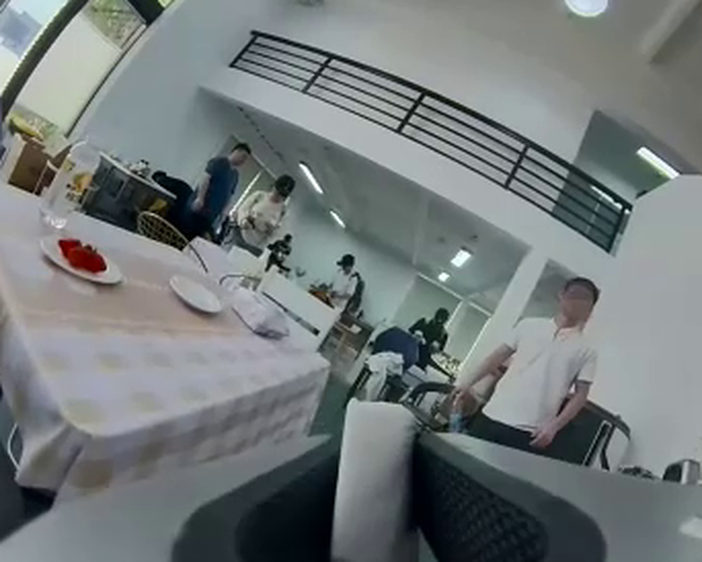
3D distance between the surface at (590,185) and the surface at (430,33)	3.05 metres.
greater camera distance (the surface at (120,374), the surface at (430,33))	The surface at (430,33).
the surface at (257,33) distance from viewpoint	4.12 metres.
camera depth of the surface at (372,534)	0.08 metres.
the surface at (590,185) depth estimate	3.13 metres.
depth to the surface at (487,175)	3.39 metres.
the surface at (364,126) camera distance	3.64 metres.
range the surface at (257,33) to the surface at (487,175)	4.17 metres.
